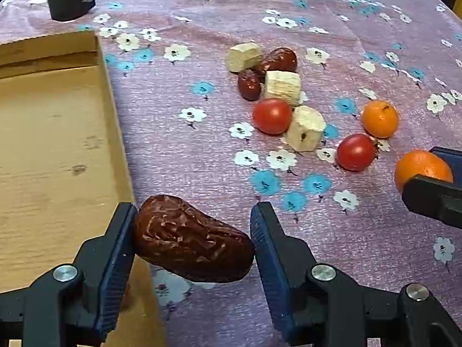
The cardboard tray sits 23 centimetres from the camera.
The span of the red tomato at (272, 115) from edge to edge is 3 centimetres.
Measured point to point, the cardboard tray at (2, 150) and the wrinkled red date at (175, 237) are 20 centimetres apart.
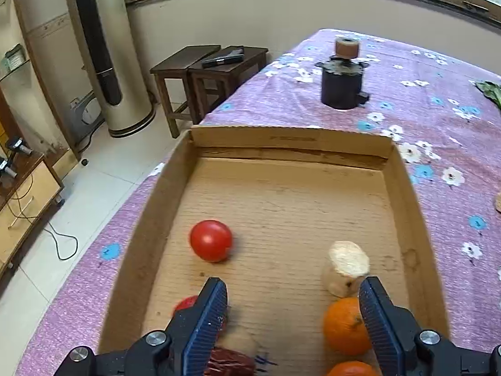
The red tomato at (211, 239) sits 19 centimetres from the camera.
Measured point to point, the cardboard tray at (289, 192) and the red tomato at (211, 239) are 9 centimetres apart.
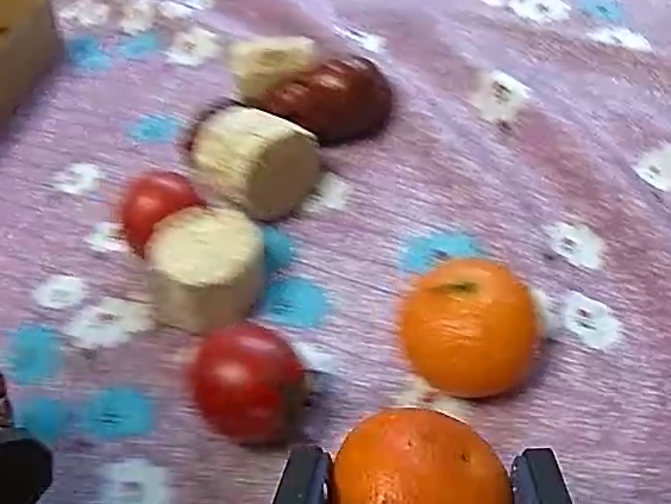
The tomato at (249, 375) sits 17 centimetres from the camera.
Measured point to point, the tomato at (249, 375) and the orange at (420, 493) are 7 centimetres apart.
